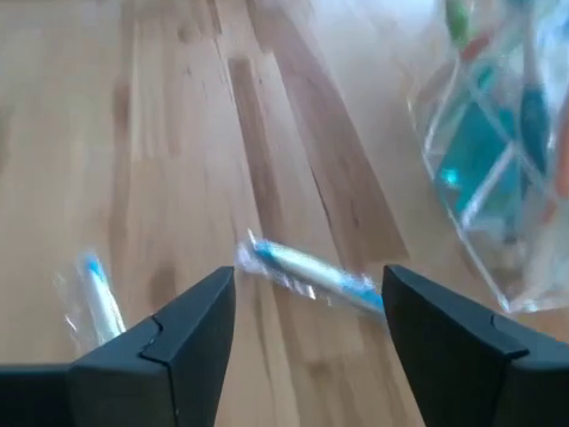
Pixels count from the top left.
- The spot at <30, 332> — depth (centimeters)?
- 21.6 centimeters.
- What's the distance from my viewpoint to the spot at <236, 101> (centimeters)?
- 32.6 centimeters.
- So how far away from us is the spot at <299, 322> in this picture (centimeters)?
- 22.0 centimeters.
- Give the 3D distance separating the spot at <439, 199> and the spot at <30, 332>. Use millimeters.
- 270 millimeters.
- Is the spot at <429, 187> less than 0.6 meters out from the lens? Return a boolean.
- True
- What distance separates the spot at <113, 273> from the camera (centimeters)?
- 23.7 centimeters.
